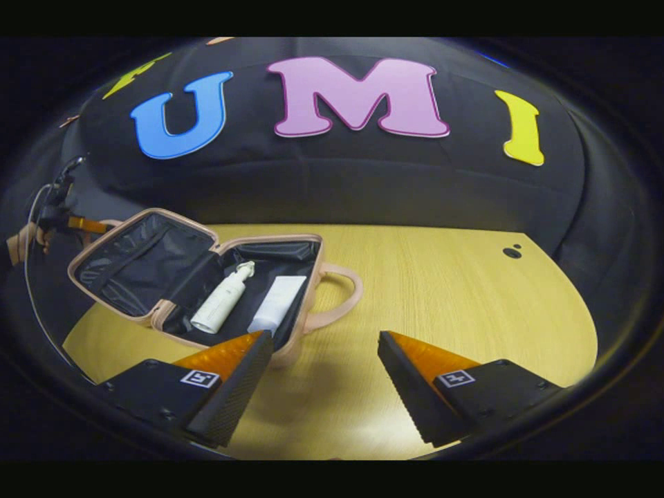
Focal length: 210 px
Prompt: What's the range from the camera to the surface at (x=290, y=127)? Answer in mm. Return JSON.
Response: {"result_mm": 367}

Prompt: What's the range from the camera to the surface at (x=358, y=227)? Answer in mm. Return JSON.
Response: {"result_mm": 557}

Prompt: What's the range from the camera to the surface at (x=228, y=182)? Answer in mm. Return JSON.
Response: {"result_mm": 483}

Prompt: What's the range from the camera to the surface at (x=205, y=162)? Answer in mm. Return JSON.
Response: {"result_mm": 429}

